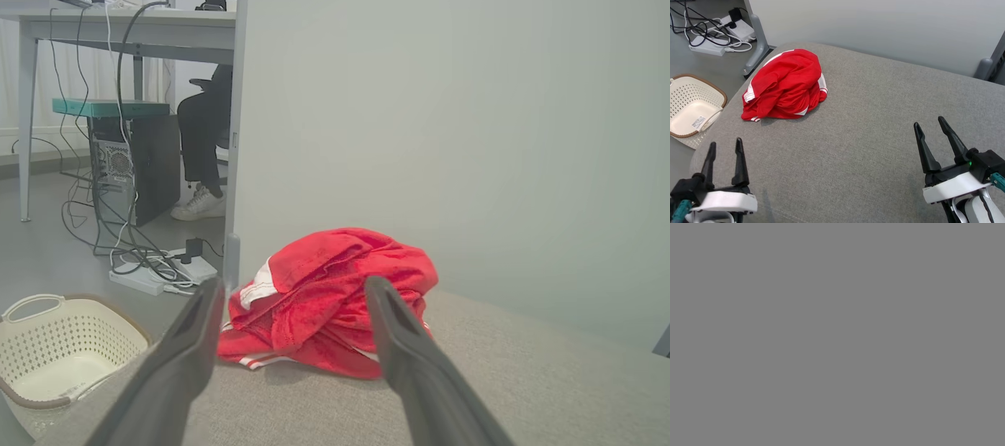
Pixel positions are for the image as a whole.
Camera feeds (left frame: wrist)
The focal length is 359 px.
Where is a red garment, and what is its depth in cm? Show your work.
Position in the image: (329, 297)
Edges: (323, 369), (335, 228)
Span in the image = √((335 − 323)² + (369 − 228)²) = 142 px
Physical span ≈ 12.0 cm
Depth = focal length × physical span ÷ span in the image = 359 × 12.0 ÷ 142 = 30.3 cm
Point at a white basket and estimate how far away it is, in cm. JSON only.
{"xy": [64, 336], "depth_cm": 73.6}
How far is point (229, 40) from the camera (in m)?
0.791
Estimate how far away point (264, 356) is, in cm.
31.3
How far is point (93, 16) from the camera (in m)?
0.844
